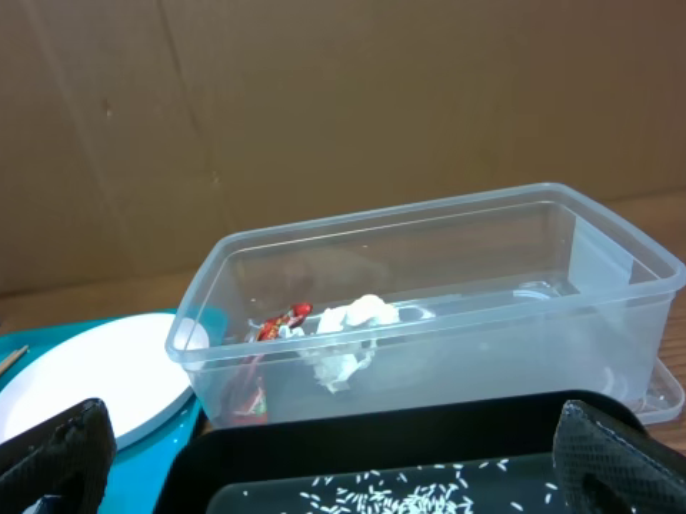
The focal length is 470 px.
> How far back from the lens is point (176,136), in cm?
Looks like 57.1 centimeters.
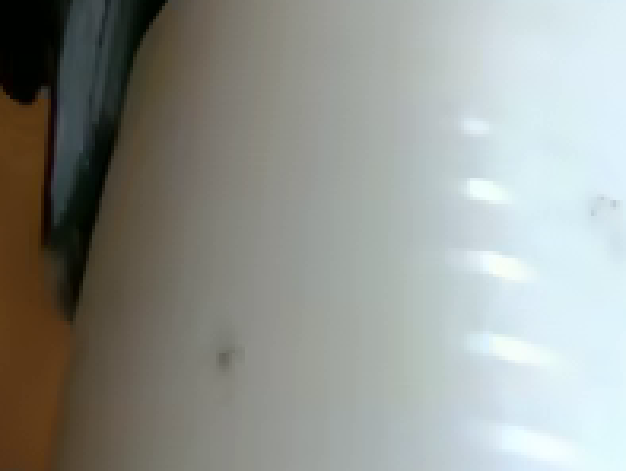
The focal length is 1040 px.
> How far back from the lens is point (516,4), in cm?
Looks like 9.5 centimeters.
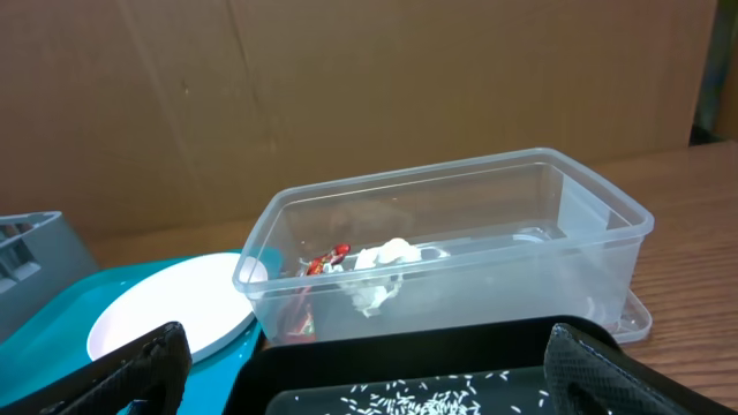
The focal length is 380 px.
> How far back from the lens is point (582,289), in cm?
Looks like 29.0 centimeters.
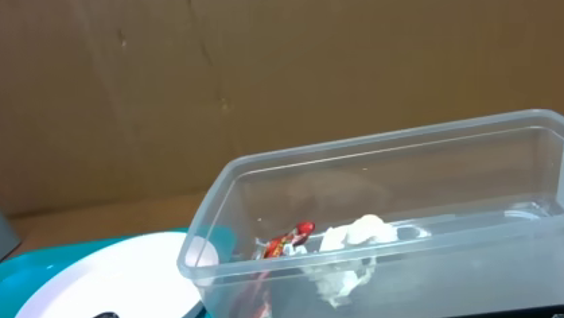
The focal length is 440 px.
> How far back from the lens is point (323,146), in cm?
Looks like 43.5 centimeters.
